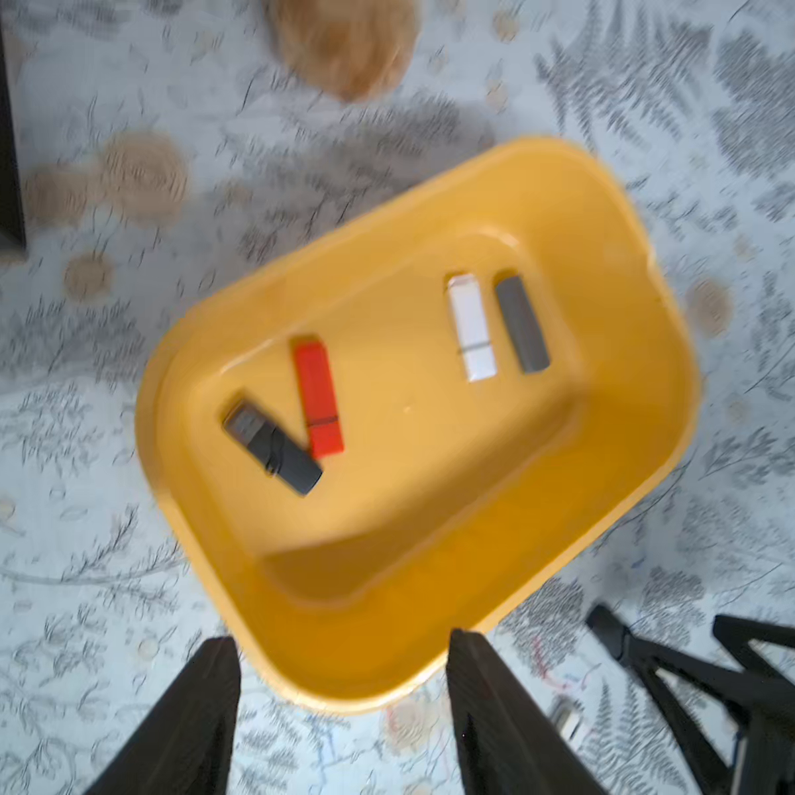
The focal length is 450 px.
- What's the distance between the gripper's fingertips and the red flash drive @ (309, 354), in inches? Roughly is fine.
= 6
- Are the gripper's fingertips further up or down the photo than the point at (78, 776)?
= up
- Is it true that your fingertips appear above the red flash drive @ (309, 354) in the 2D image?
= no
